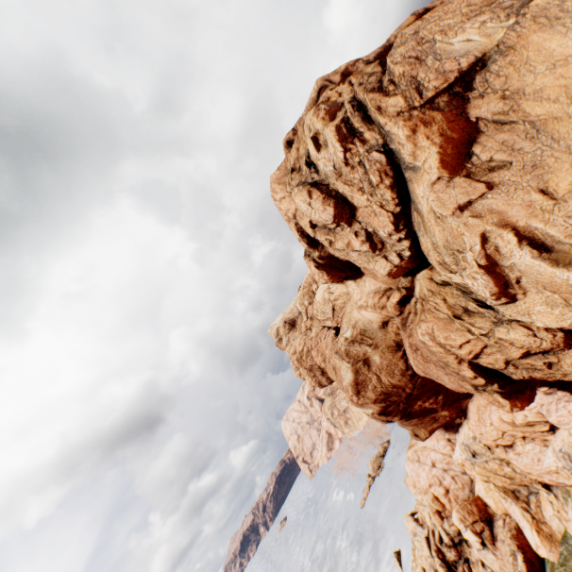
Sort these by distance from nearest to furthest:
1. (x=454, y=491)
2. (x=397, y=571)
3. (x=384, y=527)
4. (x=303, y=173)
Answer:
1. (x=303, y=173)
2. (x=454, y=491)
3. (x=397, y=571)
4. (x=384, y=527)

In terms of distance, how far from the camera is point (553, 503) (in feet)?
90.7

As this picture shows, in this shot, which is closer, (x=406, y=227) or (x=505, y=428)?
(x=406, y=227)

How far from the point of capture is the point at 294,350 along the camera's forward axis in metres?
78.1

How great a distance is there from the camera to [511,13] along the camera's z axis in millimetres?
13959

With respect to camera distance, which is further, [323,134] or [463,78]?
[323,134]

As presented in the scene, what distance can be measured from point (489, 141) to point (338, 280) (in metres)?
14.8

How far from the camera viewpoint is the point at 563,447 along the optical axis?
2106cm

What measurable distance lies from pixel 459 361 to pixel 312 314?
60.3 m

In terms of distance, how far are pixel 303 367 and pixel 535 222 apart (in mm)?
64718

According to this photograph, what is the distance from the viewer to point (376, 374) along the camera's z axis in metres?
28.2

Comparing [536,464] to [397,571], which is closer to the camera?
[536,464]

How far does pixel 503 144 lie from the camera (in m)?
13.7

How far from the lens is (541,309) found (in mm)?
12980

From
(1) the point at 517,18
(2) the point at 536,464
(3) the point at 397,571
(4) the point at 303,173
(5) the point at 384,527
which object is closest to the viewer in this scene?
(1) the point at 517,18

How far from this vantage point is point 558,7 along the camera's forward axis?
40.2 feet

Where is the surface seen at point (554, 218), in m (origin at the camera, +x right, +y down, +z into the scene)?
(10.47, -2.63, 11.65)

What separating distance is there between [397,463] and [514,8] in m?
78.5

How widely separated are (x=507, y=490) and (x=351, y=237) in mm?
32139

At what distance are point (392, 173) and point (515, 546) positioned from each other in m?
36.4

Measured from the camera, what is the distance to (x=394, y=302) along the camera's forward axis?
68.2 feet

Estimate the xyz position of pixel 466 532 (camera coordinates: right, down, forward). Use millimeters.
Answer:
(18953, 25549, 31685)

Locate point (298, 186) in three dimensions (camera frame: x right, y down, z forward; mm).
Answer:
(967, -6573, 19753)
